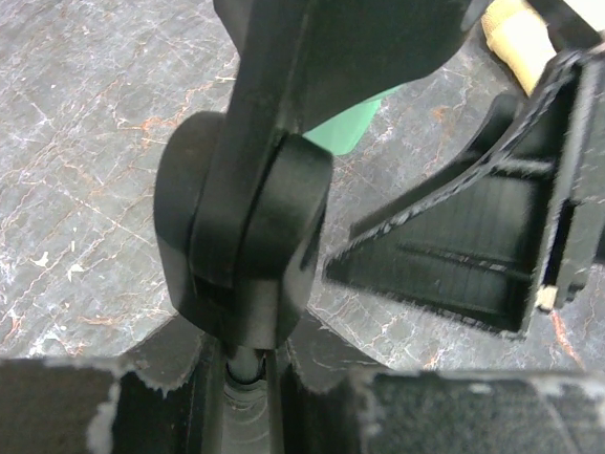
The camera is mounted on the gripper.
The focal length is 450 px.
Which one is more distant from the lens: the surface at (180, 343) or the surface at (394, 350)?
A) the surface at (180, 343) B) the surface at (394, 350)
-> B) the surface at (394, 350)
Say the depth of the surface at (91, 90).
A) 7.5 centimeters B) 12.7 centimeters C) 36.3 centimeters D) 21.5 centimeters
-> C) 36.3 centimeters
What depth would a depth sensor at the camera report for the surface at (25, 59)?
A) 36.3 centimeters B) 101.3 centimeters C) 51.1 centimeters D) 72.0 centimeters
-> A) 36.3 centimeters
Give the 3D distance separating the surface at (394, 350) and the surface at (180, 343).
A) 47.3 centimeters B) 83.7 centimeters C) 148.0 centimeters D) 26.7 centimeters
-> D) 26.7 centimeters
Give the depth of the surface at (181, 72) relative to the camera.
A) 13.6 centimeters B) 65.2 centimeters C) 38.7 centimeters D) 23.0 centimeters
-> C) 38.7 centimeters
Can you tell how far the surface at (88, 310) is from the camera?
A) 29.6 centimeters B) 45.0 centimeters C) 19.4 centimeters D) 12.8 centimeters
-> A) 29.6 centimeters
